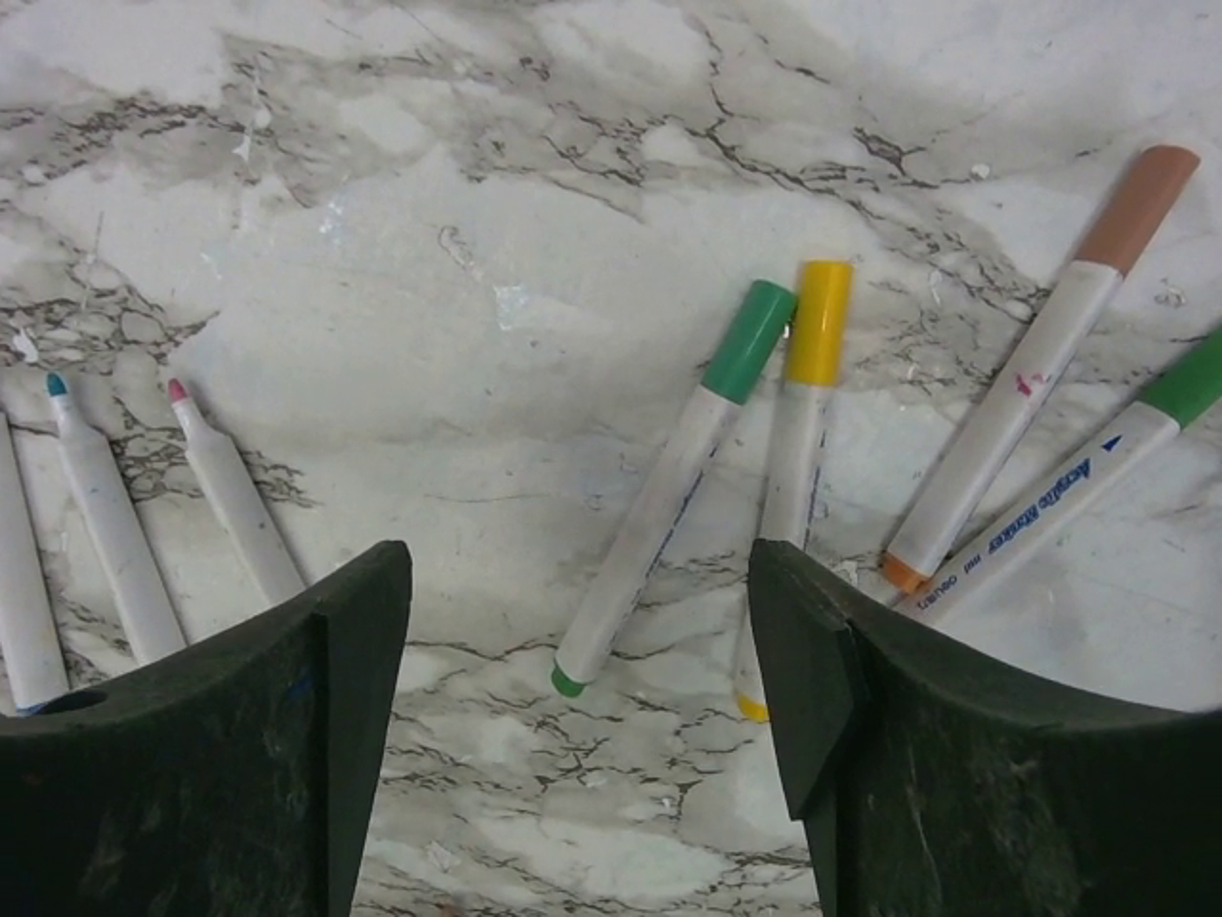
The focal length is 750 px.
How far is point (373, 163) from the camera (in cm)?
19.5
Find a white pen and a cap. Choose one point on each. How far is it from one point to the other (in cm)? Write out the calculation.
White pen: at (226, 486), depth ≈ 20.5 cm
Cap: at (760, 319), depth ≈ 18.7 cm
Difference in the image plane ≈ 14.9 cm
Depth difference = 20.5 − 18.7 = 1.8 cm
Total distance = √(difference in the image plane² + depth difference²) = √(14.9² + 1.8²) = 15.0 cm
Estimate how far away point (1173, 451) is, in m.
0.19
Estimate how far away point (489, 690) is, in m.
0.22
